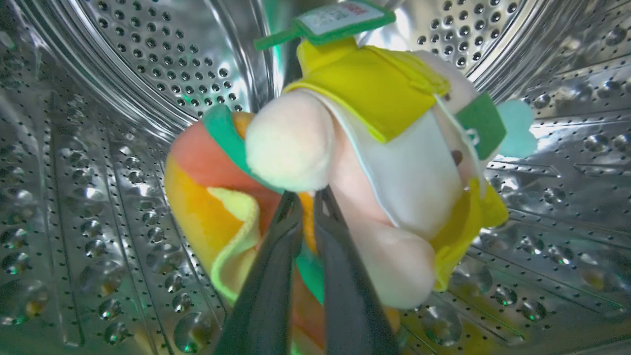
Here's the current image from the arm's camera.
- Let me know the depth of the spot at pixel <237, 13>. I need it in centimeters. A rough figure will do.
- It's about 26 cm away.
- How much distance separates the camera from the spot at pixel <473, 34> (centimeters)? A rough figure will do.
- The camera is 25 cm from the spot at pixel <473, 34>.
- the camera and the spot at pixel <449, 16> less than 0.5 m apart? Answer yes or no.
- yes
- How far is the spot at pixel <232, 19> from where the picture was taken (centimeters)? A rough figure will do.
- I'd say 26 cm.
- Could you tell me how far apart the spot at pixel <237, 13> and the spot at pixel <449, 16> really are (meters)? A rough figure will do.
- About 0.23 m.
